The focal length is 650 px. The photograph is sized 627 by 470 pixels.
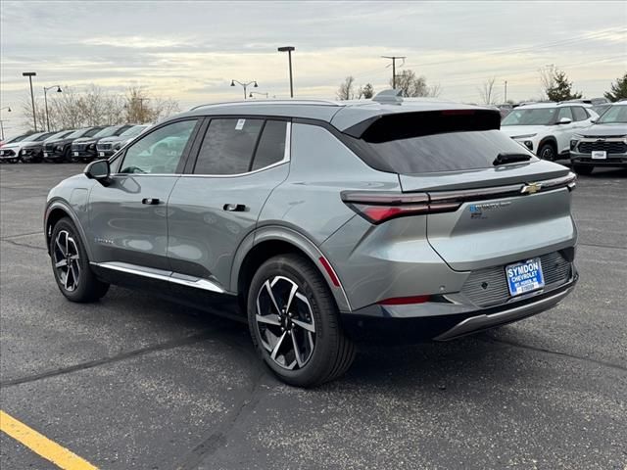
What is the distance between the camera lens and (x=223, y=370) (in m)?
4.29

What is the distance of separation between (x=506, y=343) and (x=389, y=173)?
1.83 metres

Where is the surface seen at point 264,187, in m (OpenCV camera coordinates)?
(-0.31, -0.29, 4.00)

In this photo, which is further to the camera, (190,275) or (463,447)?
(190,275)

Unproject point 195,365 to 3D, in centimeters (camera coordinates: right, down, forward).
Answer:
(-80, 89, 439)

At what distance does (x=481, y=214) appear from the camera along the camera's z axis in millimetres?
3461

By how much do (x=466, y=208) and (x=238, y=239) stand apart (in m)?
1.46

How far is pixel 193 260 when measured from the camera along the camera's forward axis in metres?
4.48

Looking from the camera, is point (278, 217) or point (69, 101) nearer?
point (278, 217)

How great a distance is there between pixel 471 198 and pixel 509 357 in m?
1.43

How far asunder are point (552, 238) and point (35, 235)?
842cm

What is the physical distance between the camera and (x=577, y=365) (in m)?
4.13

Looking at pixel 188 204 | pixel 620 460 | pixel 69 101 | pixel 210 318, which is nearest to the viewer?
pixel 620 460

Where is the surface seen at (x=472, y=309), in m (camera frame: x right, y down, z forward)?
(0.84, 0.40, 3.42)

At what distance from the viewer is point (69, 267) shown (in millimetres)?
5965

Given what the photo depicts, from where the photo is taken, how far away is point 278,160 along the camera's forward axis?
4.05 m

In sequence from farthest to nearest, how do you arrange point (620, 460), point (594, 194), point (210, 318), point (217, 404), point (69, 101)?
1. point (69, 101)
2. point (594, 194)
3. point (210, 318)
4. point (217, 404)
5. point (620, 460)

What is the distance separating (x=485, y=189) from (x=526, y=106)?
15096 millimetres

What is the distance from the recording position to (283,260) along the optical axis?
3.85 metres

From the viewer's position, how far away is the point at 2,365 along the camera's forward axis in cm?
451

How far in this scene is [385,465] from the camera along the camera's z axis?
3.06m

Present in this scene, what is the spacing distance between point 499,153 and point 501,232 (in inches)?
26.5

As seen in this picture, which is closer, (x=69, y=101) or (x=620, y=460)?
(x=620, y=460)
